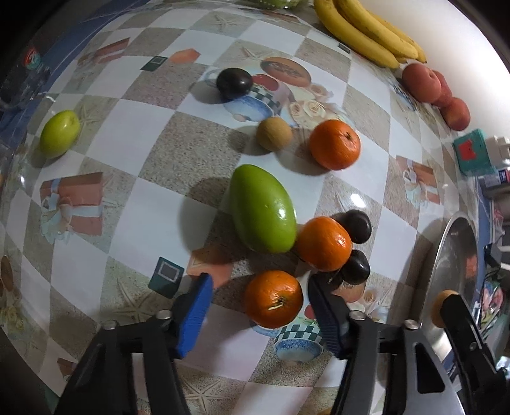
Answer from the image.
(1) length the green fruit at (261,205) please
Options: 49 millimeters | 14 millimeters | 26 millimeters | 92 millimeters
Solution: 49 millimeters
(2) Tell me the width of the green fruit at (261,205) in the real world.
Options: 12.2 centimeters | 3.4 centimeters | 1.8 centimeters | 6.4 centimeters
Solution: 3.4 centimeters
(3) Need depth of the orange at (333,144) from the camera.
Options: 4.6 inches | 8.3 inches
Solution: 4.6 inches
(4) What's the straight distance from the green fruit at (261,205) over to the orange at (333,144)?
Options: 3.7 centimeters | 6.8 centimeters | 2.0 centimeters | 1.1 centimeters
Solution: 6.8 centimeters
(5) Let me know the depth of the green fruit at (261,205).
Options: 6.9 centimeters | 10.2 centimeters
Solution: 10.2 centimeters
